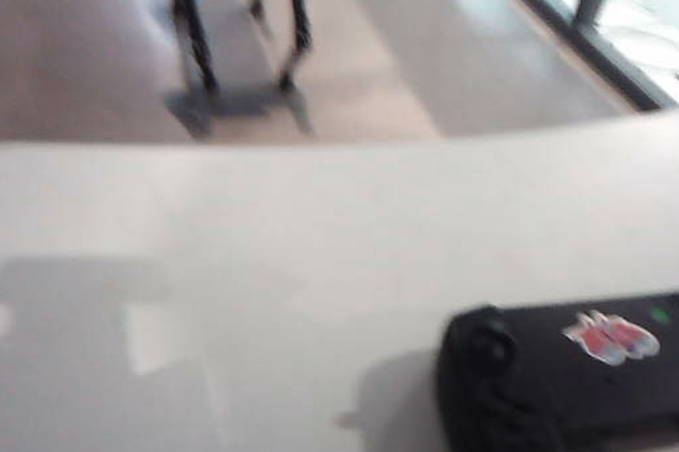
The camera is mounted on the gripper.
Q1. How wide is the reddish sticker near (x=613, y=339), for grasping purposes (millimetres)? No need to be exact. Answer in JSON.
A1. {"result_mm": 40}

